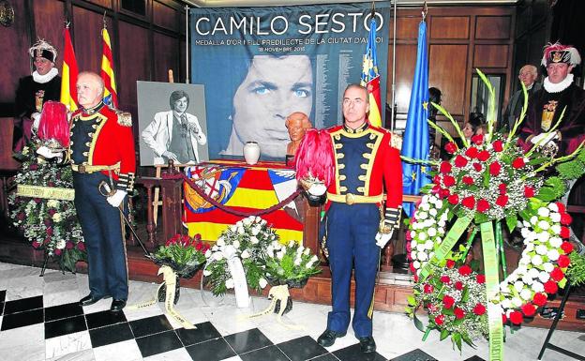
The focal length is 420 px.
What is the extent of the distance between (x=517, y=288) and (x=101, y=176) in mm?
3192

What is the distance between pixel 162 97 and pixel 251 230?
254 centimetres

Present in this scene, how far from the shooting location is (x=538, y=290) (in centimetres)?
250

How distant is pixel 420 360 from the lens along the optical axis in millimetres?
2959

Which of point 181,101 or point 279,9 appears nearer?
point 181,101

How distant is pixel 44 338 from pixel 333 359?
7.17 feet

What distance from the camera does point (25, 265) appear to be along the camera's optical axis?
468 cm

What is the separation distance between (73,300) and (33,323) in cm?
42

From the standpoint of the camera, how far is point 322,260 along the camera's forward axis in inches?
160

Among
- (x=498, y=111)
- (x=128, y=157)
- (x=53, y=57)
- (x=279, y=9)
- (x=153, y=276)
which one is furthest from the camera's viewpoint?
(x=498, y=111)

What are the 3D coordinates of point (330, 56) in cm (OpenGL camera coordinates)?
(60, 195, -661)

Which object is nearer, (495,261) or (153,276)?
(495,261)

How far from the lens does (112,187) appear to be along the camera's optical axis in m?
3.56

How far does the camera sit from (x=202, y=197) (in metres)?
4.29

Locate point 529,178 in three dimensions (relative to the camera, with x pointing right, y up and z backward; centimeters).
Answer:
(146, 1, -259)

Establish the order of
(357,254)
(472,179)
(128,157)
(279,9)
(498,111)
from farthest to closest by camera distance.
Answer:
(498,111) → (279,9) → (128,157) → (357,254) → (472,179)

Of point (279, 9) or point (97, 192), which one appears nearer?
point (97, 192)

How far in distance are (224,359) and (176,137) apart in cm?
321

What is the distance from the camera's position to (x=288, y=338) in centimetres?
322

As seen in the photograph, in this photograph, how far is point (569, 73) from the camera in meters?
3.84

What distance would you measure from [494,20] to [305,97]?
4.17 metres

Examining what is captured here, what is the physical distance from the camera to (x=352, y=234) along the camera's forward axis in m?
3.03

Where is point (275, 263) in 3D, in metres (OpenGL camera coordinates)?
(-0.14, -0.70, -3.51)
